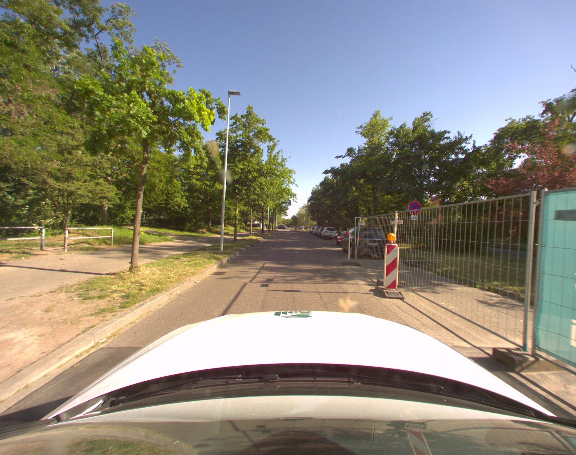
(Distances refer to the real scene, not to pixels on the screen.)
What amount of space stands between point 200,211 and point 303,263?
22.0 meters

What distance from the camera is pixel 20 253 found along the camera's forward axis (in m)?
8.38

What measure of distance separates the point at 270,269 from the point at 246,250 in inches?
273

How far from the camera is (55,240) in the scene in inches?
471

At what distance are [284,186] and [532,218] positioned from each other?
123ft

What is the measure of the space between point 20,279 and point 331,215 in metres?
31.7

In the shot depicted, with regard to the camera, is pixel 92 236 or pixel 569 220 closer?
pixel 569 220

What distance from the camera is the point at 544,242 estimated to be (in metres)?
2.54

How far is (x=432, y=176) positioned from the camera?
63.4 ft

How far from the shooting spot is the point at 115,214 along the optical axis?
20.5m

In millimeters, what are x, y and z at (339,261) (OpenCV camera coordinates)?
(2309, 1502, 10272)

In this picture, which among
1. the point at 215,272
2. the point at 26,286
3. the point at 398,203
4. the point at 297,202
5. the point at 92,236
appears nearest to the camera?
the point at 26,286

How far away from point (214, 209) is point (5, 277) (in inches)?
999

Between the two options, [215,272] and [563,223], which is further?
[215,272]

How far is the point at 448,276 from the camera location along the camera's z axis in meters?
7.83

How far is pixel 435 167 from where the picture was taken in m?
20.7

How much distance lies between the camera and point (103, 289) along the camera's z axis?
192 inches

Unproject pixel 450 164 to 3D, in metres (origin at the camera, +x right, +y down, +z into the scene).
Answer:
(12.75, -4.92, 17.76)

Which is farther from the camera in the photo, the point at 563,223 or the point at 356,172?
the point at 356,172

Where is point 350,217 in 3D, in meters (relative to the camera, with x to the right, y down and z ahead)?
(9.23, -1.43, 33.24)

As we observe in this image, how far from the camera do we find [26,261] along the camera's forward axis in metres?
7.43

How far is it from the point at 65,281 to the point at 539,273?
8.76 meters

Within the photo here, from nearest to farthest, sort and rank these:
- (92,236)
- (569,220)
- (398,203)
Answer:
(569,220), (92,236), (398,203)
